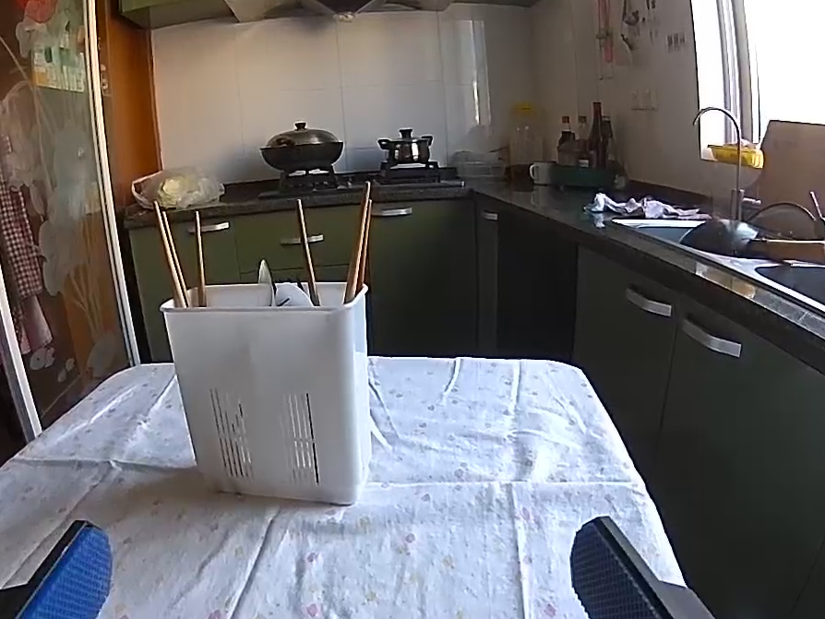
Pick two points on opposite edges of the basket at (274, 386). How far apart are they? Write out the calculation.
Physical span ≈ 16.2 cm
Edges: (264, 286), (269, 496)
Apparent span = sqrt((269 - 264)^2 + (496 - 286)^2) = 210 px
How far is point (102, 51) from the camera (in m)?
1.73
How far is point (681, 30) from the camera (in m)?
1.23
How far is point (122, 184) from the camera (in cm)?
196.8
